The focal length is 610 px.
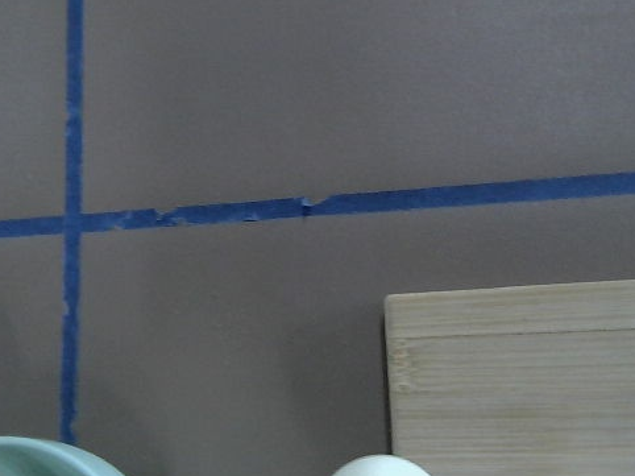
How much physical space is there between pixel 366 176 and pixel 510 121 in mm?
72

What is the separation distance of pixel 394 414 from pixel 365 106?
0.148 meters

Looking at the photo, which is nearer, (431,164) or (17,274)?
(431,164)

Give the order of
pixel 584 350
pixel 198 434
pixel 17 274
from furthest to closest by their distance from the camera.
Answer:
1. pixel 17 274
2. pixel 198 434
3. pixel 584 350

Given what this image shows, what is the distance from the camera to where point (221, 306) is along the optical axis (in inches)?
11.94

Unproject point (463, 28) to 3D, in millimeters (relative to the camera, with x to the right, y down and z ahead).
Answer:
(71, -102, 299)

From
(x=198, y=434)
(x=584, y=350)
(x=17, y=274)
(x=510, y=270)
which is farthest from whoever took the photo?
(x=17, y=274)

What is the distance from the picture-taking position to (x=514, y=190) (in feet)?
0.924

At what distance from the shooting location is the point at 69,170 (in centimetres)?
33.4

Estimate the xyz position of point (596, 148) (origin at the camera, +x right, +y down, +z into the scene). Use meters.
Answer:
(0.127, -0.041, 0.276)

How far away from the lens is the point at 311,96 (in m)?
0.310

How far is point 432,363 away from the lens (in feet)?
0.854

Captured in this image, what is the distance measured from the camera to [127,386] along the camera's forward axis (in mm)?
308

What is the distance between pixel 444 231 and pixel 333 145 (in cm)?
6.9

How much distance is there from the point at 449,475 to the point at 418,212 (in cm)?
11.8

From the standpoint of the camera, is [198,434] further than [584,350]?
Yes

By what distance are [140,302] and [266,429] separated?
0.301 ft

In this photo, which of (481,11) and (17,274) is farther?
(17,274)

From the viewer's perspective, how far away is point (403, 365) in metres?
0.263

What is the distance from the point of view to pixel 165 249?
0.314 m

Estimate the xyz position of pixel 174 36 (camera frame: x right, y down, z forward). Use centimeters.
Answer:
(-7.7, -10.8, 33.3)

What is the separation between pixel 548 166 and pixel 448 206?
4.8 cm

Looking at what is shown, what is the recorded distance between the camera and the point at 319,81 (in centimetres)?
31.1
